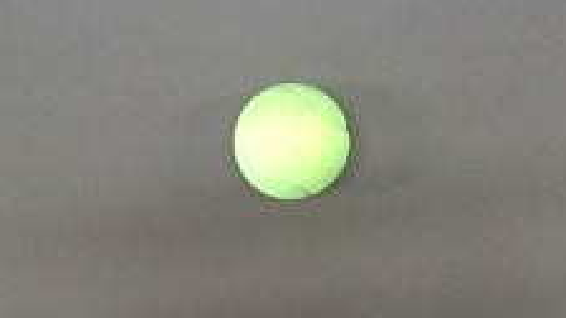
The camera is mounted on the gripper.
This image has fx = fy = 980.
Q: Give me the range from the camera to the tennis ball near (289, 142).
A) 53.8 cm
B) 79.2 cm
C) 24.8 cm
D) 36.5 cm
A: A)
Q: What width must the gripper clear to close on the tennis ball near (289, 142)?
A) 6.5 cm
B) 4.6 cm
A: A)
